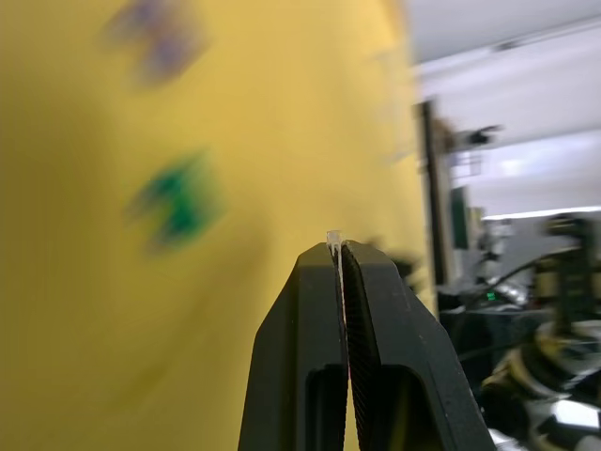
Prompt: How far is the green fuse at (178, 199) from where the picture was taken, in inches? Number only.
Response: 4.5

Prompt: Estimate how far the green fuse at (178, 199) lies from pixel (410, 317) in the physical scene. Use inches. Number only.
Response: 3.1

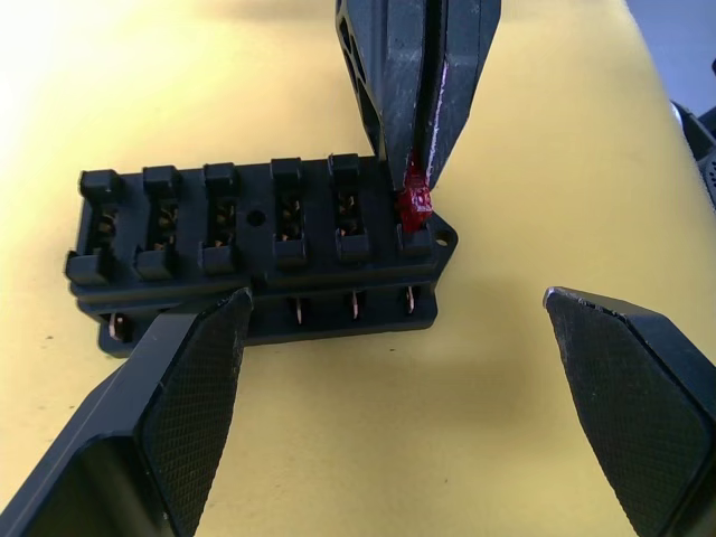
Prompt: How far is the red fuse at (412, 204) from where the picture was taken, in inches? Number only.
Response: 4.1

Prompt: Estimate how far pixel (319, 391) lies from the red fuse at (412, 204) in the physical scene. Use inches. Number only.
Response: 2.2

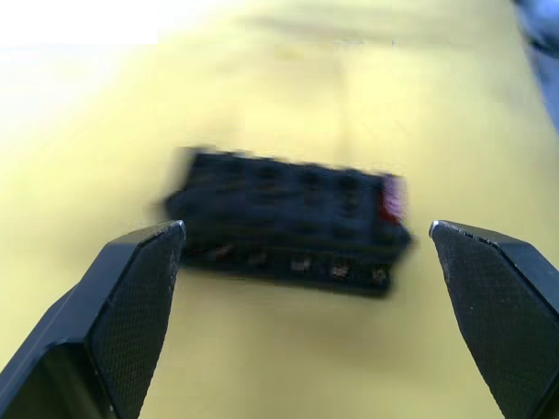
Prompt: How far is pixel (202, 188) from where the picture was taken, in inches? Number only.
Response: 5.7

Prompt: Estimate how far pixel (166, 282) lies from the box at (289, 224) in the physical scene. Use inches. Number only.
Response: 2.5

